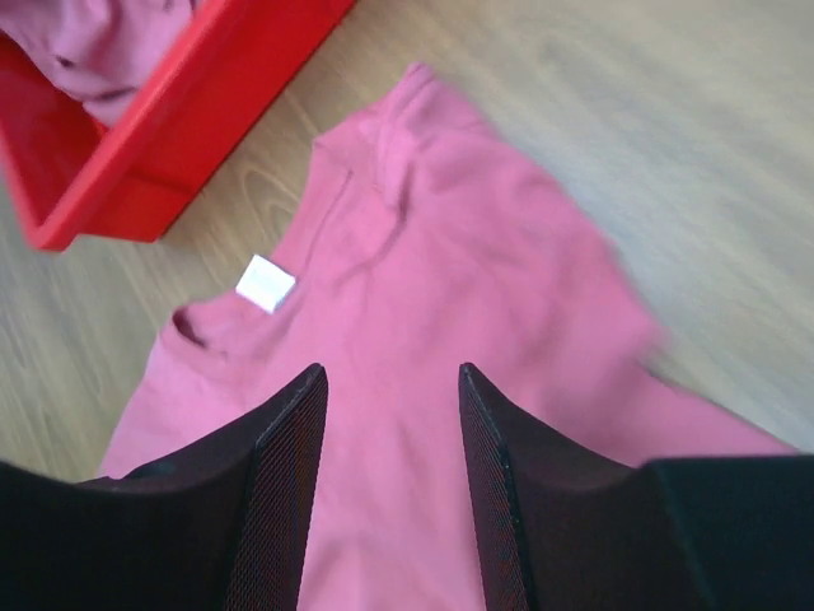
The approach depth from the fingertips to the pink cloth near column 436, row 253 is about 0.104 m.
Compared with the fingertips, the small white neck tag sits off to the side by 0.082 m to the left.
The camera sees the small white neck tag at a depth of 0.303 m.
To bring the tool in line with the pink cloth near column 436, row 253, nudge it right.
